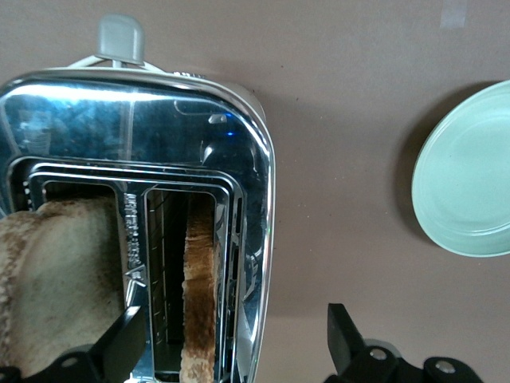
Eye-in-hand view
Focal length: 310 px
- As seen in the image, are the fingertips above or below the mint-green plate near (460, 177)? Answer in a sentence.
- In the image, the fingertips are below the mint-green plate near (460, 177).
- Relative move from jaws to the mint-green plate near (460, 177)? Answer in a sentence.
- It's 9.4 inches to the right, 2.6 inches up and 7.3 inches forward.
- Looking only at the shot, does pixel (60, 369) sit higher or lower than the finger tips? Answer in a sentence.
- Pixel (60, 369) is lower in the shot.
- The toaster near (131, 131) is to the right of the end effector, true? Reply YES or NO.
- NO.
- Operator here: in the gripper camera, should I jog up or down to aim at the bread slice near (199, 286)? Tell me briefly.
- Looks like up.
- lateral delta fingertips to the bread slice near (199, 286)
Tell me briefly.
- From here, 0.8 inches to the left.
